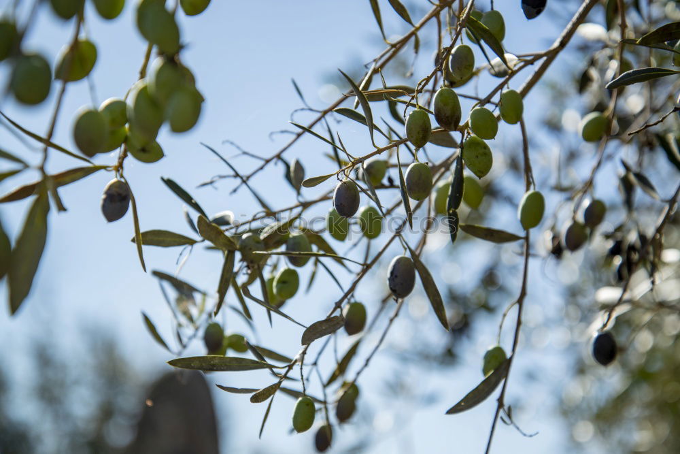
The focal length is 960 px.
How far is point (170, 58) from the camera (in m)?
0.374
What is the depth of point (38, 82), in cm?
35.3
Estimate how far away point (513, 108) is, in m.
0.521
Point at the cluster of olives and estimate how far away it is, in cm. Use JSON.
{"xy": [222, 340], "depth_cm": 60.7}
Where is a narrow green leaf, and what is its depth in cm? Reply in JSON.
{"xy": [28, 251], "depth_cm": 36.7}
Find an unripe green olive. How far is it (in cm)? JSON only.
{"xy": [144, 112], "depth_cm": 37.6}
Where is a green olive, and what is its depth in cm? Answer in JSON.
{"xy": [31, 79], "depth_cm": 35.2}
